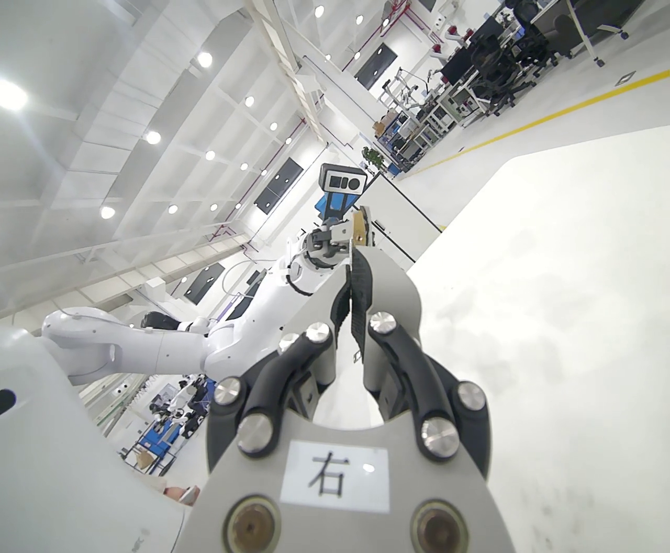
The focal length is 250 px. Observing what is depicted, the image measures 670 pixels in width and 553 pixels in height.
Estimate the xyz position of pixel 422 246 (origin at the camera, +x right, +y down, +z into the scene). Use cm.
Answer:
(76.8, -15.3, 217.0)

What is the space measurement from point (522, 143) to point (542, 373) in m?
2.989

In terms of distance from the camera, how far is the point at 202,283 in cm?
590.0

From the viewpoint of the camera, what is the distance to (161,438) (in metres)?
4.259

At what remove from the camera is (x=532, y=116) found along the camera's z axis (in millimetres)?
2556

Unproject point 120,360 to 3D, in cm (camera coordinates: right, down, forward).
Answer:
(-40.9, 18.4, 44.7)

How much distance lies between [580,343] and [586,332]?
0.46 inches

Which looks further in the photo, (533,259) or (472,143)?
(472,143)

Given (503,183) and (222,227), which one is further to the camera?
(222,227)

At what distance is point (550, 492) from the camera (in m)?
0.164

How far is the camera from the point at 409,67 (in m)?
5.627

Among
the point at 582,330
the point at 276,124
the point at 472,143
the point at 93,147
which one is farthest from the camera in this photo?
the point at 276,124

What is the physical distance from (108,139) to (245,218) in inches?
132.21

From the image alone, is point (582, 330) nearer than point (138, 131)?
Yes

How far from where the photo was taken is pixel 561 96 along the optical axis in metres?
2.241

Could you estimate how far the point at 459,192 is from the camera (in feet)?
9.418

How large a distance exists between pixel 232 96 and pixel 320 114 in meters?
2.340

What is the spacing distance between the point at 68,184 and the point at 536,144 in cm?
537.6

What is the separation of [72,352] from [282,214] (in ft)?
18.272

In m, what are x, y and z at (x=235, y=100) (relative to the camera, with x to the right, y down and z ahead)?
(-1.788, -2.962, 4.375)

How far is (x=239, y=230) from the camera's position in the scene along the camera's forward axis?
20.772ft

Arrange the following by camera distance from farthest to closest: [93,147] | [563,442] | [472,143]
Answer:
[472,143], [93,147], [563,442]

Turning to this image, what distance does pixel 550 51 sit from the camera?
9.669ft
